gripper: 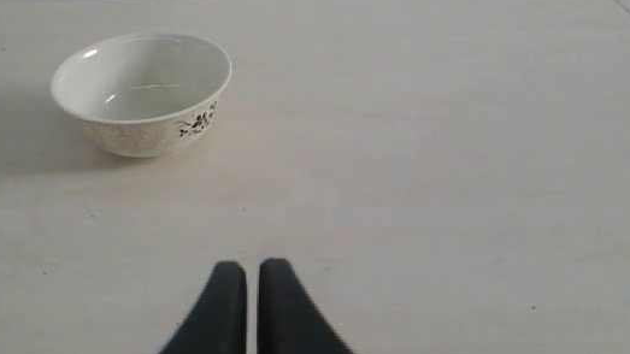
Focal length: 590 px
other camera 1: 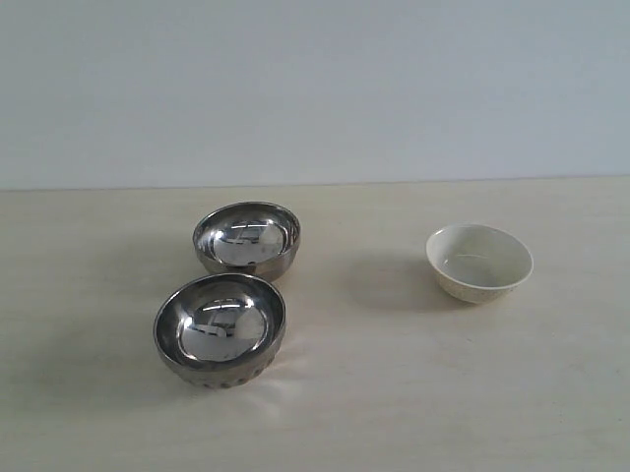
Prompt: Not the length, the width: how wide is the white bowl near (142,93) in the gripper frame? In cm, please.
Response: The breadth of the white bowl near (142,93) in the gripper frame is about 11.0 cm.

